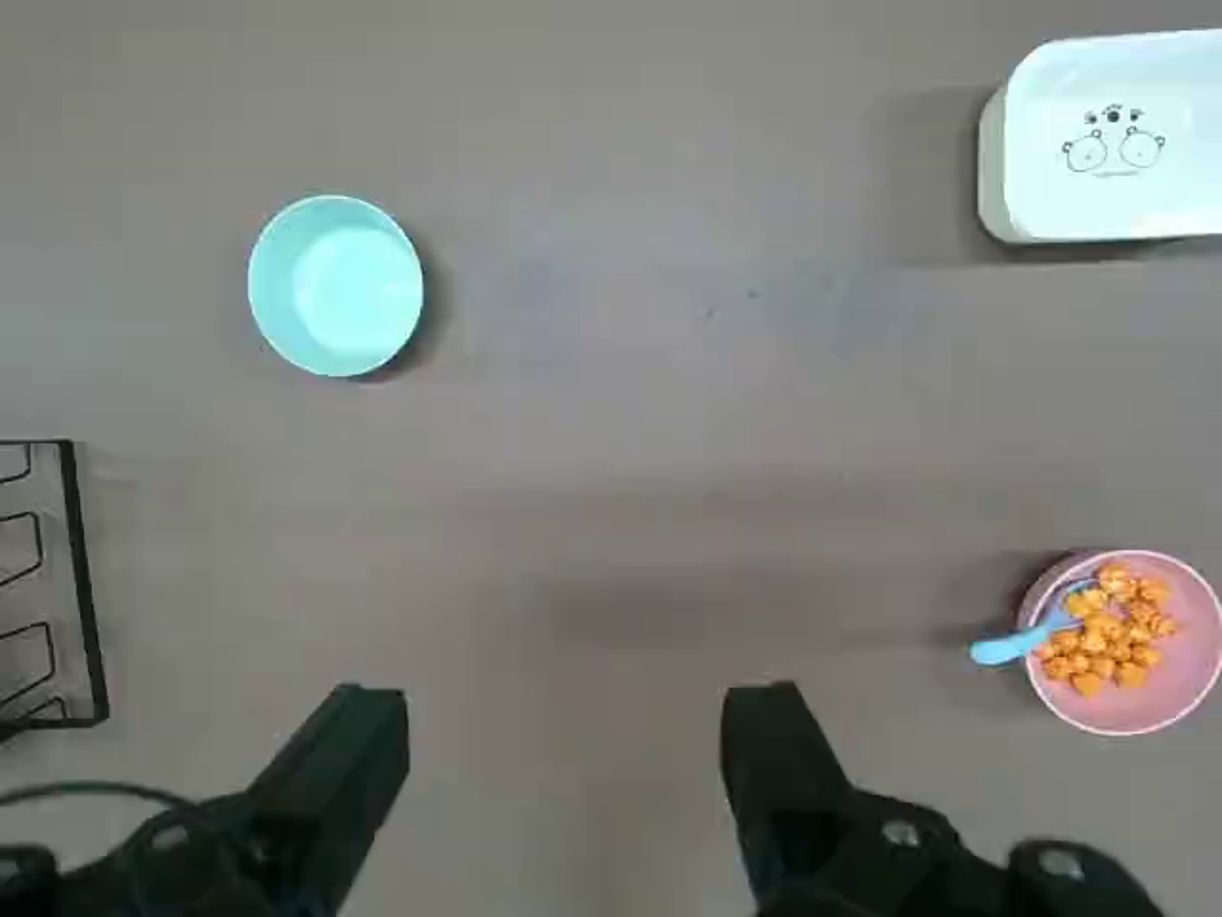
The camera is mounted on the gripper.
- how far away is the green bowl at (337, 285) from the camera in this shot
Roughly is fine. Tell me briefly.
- About 21 inches from the camera.
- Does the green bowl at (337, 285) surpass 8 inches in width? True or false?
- False
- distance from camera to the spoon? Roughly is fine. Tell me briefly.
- The depth is 19 inches.
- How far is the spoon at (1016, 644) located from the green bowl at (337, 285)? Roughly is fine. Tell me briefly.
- It's about 21 inches.
